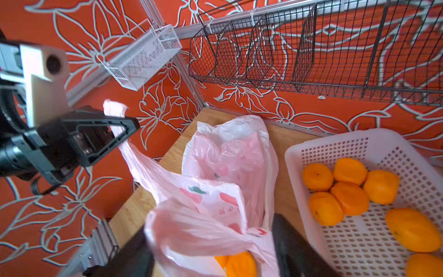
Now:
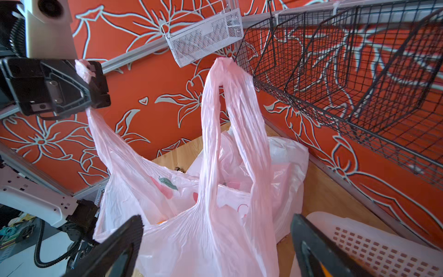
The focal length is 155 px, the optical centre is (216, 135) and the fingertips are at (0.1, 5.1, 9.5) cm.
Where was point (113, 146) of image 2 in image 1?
[146, 170]
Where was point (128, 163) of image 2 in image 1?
[159, 183]
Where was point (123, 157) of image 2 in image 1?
[154, 179]
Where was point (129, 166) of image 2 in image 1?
[161, 184]
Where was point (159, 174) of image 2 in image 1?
[188, 184]
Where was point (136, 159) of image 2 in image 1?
[166, 176]
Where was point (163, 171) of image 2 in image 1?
[191, 181]
